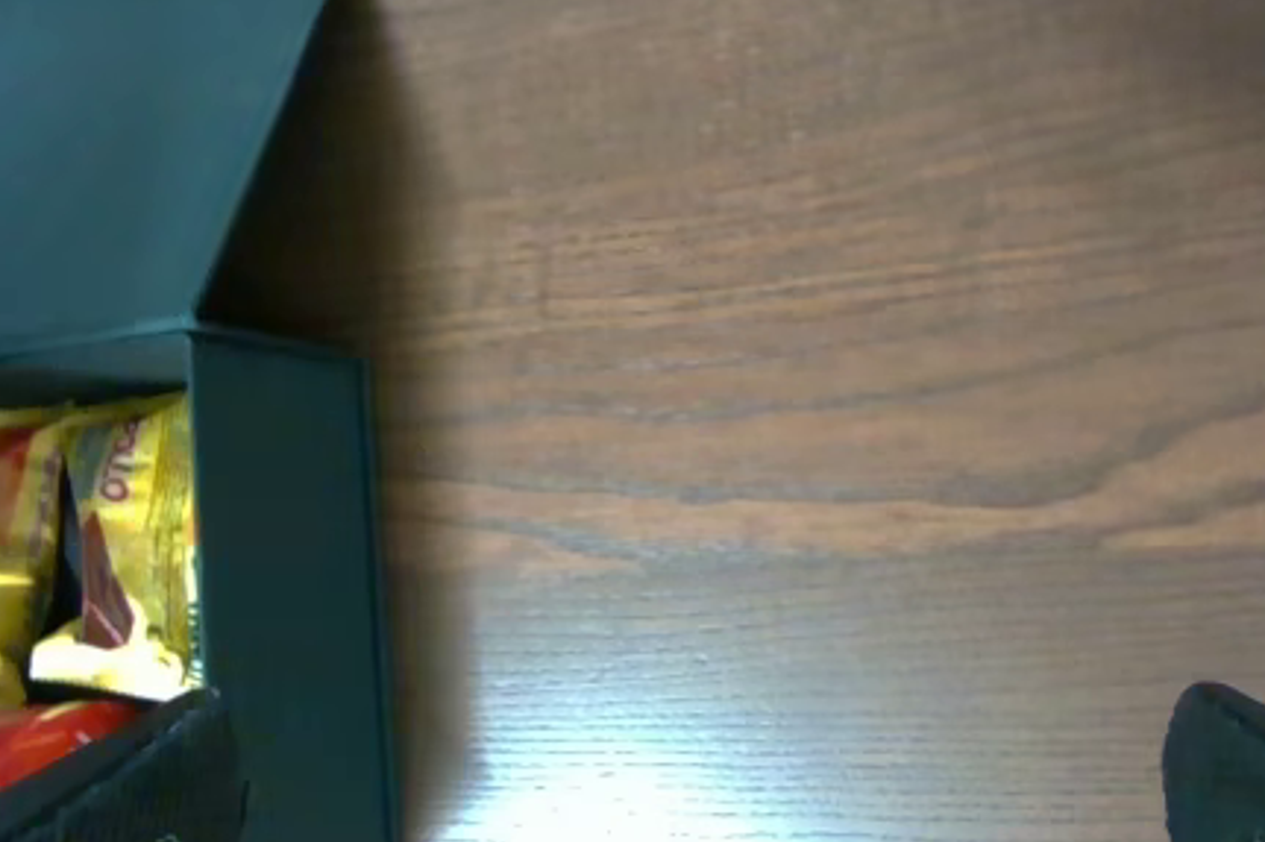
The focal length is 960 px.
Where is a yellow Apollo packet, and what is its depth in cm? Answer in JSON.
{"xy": [121, 649], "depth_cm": 30.8}
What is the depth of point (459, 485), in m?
0.323
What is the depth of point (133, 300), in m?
0.265
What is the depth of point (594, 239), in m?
0.317
